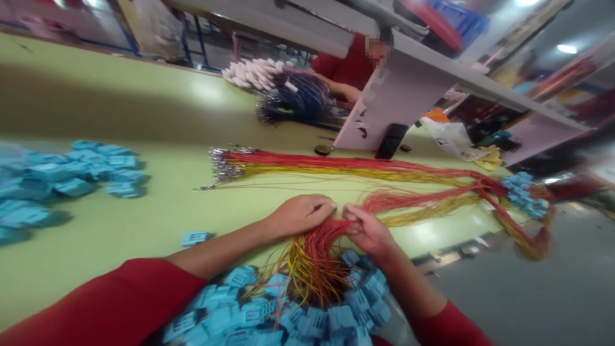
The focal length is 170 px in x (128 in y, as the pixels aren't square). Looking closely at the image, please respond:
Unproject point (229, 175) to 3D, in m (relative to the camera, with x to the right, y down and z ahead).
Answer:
(-0.160, 0.009, 0.398)

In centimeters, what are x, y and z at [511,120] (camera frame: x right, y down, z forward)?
(199.0, -69.8, 133.3)

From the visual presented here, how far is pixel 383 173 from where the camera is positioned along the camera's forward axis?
1.662 ft

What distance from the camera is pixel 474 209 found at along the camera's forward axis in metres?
0.491

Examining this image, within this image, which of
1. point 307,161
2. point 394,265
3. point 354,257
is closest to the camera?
point 394,265

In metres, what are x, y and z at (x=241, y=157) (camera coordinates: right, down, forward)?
(-0.145, -0.047, 0.427)

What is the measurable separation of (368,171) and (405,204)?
0.540 ft

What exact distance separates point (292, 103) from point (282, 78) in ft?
0.413

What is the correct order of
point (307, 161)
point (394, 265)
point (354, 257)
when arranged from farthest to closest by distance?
point (307, 161), point (354, 257), point (394, 265)

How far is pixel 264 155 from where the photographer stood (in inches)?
18.01

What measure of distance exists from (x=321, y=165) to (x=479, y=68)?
1.351ft

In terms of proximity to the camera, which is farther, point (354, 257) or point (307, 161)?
point (307, 161)

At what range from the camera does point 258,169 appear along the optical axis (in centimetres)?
42.0

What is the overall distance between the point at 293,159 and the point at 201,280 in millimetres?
331

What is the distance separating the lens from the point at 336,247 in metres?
0.310

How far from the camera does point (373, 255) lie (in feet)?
0.889

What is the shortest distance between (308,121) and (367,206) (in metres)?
0.476

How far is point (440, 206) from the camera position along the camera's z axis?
1.498 ft

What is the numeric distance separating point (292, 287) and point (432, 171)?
0.671 m

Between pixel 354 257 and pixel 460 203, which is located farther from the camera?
pixel 460 203

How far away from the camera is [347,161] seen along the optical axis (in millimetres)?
514

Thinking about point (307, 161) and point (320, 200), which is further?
point (307, 161)

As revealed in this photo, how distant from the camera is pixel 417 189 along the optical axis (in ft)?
1.634
